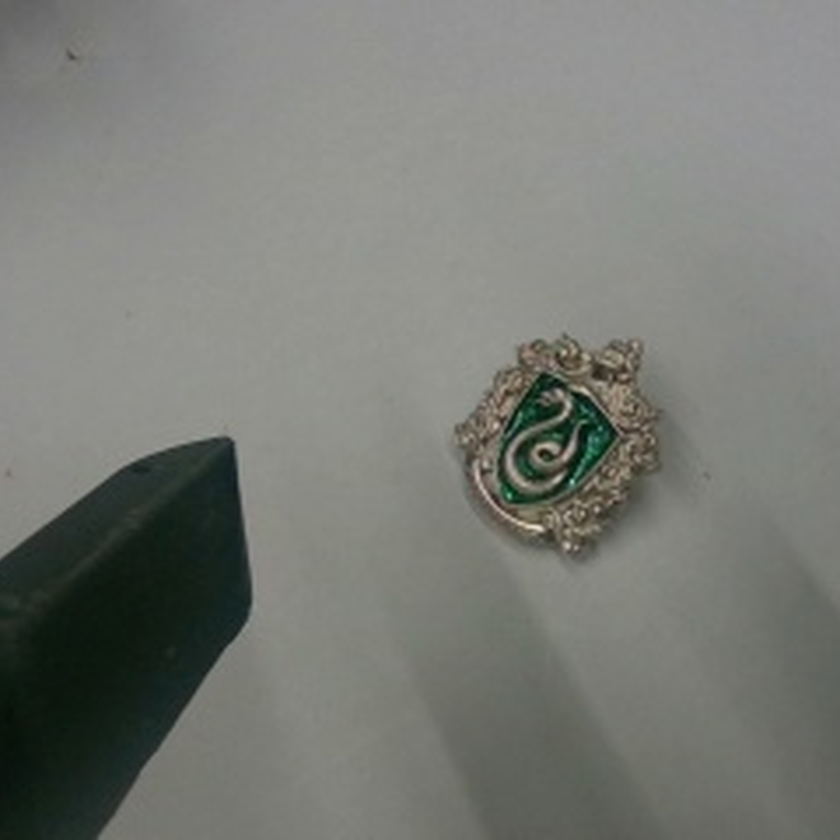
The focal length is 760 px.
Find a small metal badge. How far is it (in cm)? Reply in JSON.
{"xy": [554, 439], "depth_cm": 12.7}
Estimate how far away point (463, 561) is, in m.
0.134
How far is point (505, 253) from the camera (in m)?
0.161
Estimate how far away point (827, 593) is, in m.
0.122
